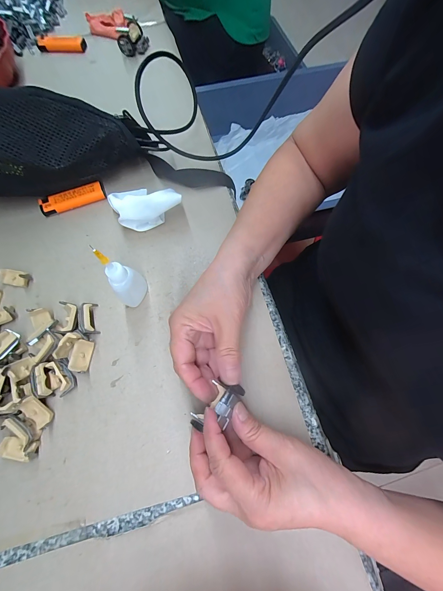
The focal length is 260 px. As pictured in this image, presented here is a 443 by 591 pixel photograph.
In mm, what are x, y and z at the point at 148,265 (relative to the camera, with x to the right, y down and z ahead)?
(-87, -35, 314)

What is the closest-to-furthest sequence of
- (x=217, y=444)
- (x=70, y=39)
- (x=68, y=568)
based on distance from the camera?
(x=217, y=444) < (x=68, y=568) < (x=70, y=39)

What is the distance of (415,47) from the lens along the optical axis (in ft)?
0.48

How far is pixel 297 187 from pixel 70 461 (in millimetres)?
361

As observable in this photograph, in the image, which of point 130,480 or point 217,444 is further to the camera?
point 130,480

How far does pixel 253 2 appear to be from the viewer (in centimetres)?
65.6

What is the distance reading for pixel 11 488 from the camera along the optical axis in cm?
23.3

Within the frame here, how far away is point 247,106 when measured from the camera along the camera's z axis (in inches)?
28.28

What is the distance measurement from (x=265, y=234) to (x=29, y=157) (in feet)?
0.91

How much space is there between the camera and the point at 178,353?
0.22 metres

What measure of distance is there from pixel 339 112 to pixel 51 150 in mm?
308

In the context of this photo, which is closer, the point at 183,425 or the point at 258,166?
the point at 183,425

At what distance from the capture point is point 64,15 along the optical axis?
1.793 feet

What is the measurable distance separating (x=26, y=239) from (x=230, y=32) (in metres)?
0.72

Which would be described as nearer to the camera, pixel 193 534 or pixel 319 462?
pixel 319 462

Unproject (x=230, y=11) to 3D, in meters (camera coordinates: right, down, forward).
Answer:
(0.022, -0.684, 0.655)

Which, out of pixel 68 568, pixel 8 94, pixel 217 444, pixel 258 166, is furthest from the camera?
pixel 258 166

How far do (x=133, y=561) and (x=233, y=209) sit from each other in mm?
373

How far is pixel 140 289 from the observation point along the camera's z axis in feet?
0.91

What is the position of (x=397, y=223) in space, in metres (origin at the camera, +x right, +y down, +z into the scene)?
(0.114, -0.046, 0.166)

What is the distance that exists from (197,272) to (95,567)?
0.28 meters

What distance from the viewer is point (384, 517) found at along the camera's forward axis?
169 millimetres

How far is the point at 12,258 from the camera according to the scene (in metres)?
0.33
